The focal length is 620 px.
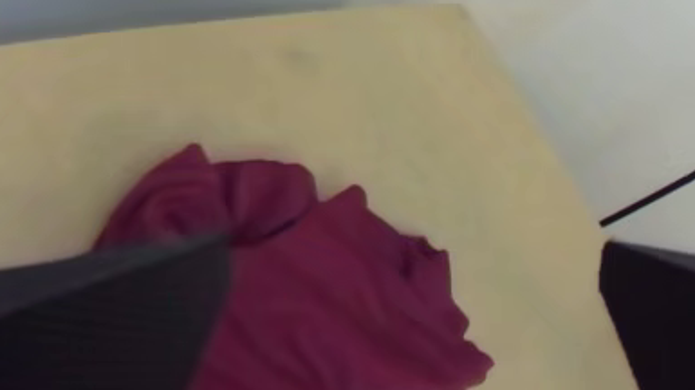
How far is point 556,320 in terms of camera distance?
21.29 inches

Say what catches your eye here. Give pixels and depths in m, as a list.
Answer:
- shirt [313, 374]: 0.314 m

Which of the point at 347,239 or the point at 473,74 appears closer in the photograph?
the point at 347,239

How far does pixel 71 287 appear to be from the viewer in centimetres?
6.8

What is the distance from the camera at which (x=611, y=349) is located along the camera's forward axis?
581 millimetres

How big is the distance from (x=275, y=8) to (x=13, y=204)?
1.752 feet

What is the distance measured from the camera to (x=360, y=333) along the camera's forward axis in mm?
345

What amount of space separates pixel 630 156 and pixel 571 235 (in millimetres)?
1398

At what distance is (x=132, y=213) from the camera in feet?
0.989

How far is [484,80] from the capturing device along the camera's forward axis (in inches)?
25.70

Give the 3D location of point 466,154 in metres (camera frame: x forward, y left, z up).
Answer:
(0.566, -0.109, 0.037)

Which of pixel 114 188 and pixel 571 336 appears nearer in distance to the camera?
pixel 114 188

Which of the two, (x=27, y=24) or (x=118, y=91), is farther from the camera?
(x=27, y=24)

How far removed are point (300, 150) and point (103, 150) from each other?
147mm

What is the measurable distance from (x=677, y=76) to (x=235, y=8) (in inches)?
58.72

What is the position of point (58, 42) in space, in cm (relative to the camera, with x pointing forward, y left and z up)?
(34.0, 17.6, 8.5)

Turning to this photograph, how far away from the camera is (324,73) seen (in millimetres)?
487

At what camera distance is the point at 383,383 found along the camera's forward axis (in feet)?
1.138
